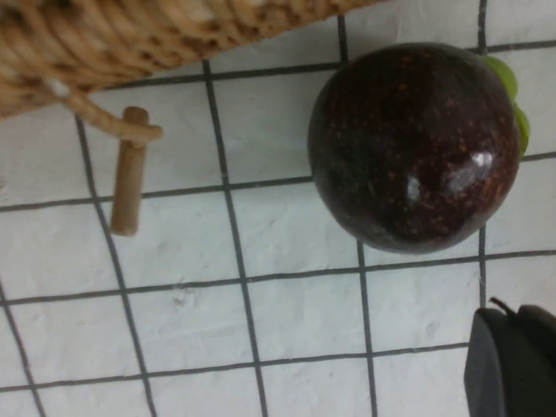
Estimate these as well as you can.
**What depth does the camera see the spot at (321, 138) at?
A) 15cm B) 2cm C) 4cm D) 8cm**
A

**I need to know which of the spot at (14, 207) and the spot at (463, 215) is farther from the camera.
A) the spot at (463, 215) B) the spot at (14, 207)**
B

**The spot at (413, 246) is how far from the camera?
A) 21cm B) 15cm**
B

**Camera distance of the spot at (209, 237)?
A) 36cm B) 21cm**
B

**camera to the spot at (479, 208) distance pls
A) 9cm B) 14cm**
B

